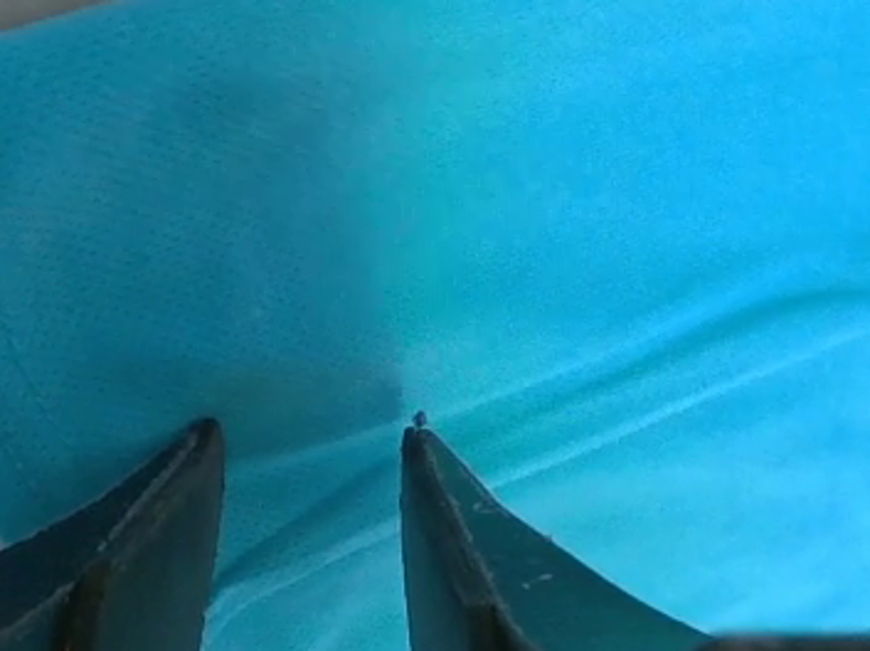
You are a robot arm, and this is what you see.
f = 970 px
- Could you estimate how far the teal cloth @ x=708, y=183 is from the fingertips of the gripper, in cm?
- Approx. 8.0 centimetres.
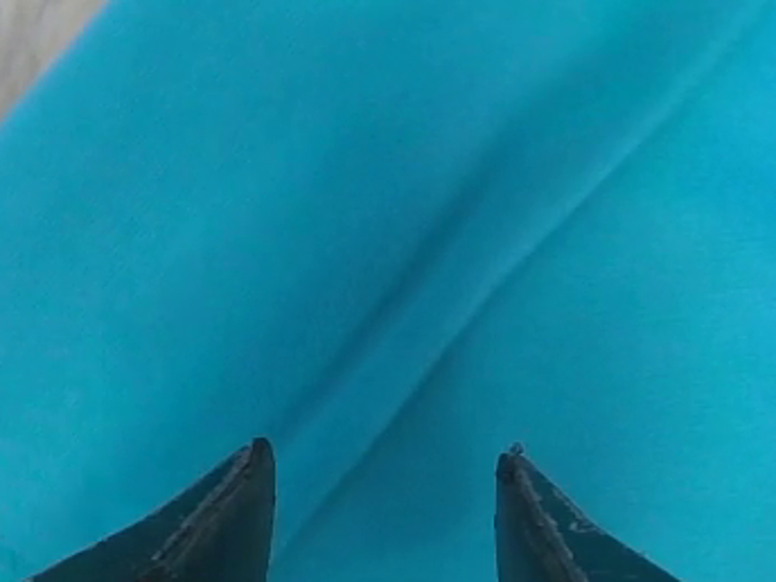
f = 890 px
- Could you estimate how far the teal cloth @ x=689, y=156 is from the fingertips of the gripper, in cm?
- Approx. 9.2 centimetres.
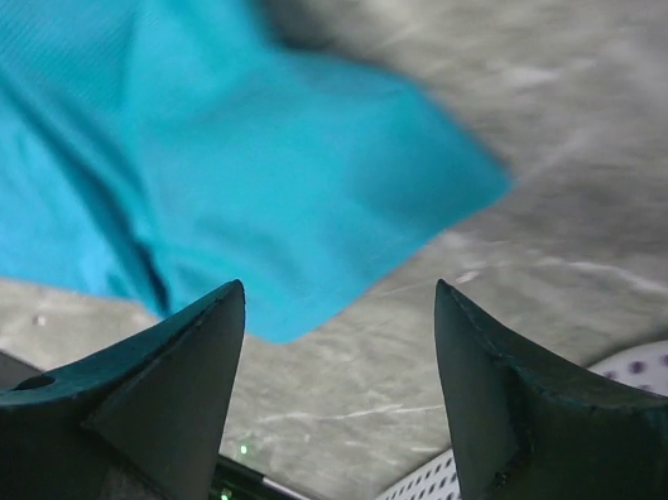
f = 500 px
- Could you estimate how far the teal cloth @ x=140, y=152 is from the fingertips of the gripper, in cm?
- Approx. 9.4 centimetres.
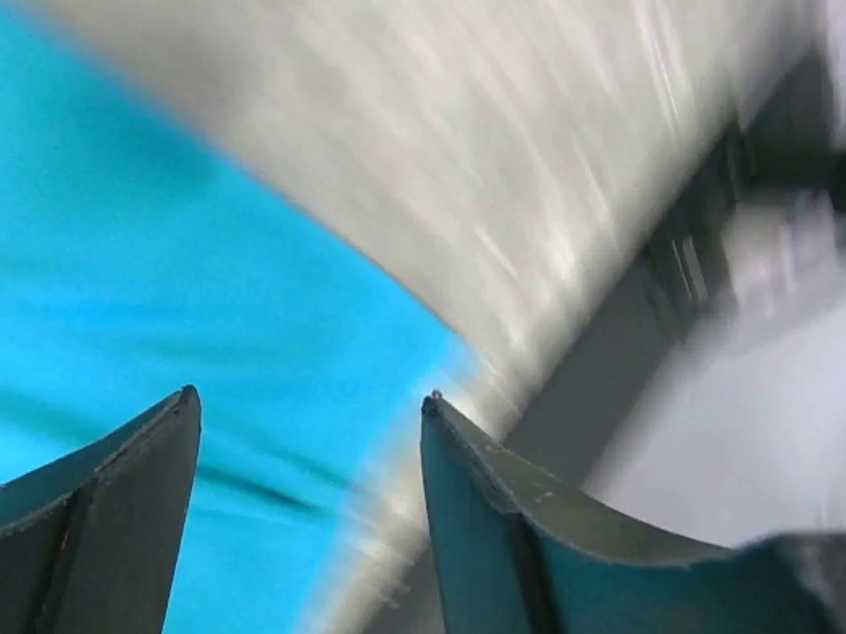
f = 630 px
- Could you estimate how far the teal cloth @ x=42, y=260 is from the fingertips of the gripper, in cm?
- Approx. 13.6 centimetres.
